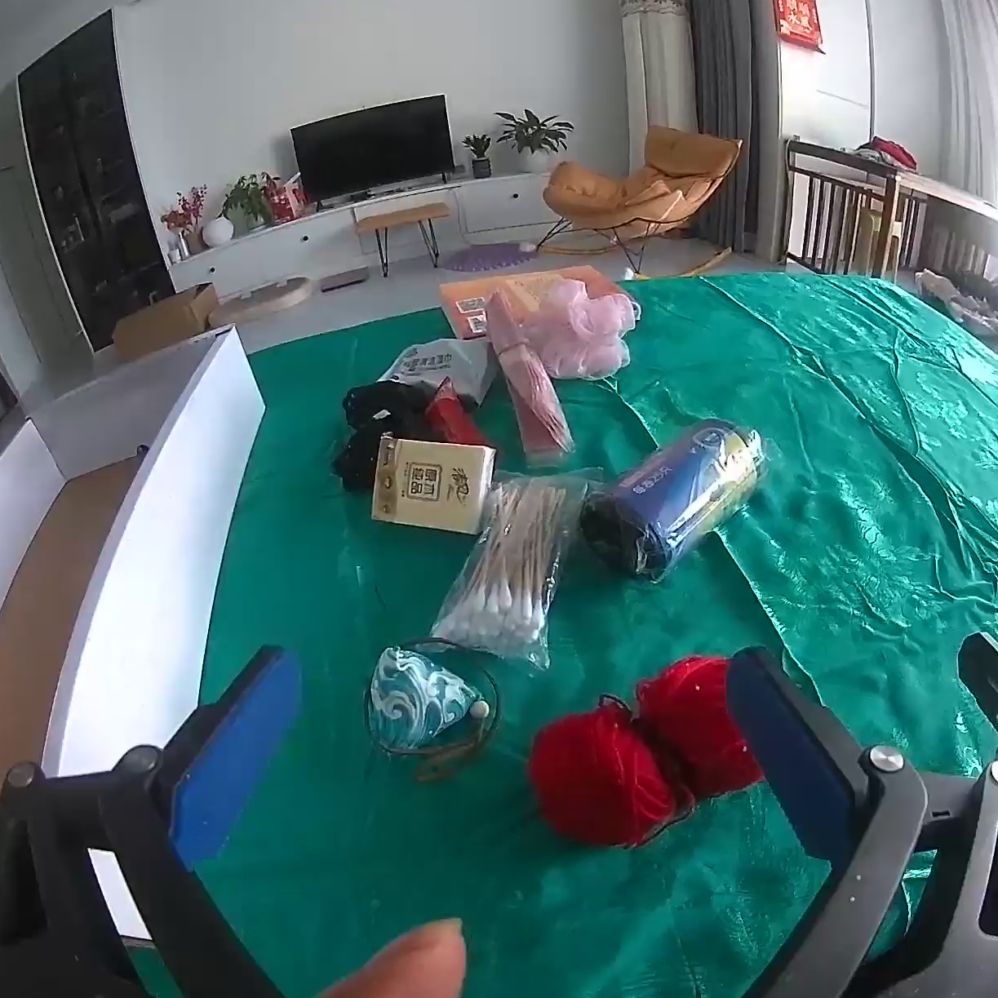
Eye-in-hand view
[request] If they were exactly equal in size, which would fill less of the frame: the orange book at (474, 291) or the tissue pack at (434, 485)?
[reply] the orange book
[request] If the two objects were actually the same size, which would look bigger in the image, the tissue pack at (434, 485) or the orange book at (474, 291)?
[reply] the tissue pack
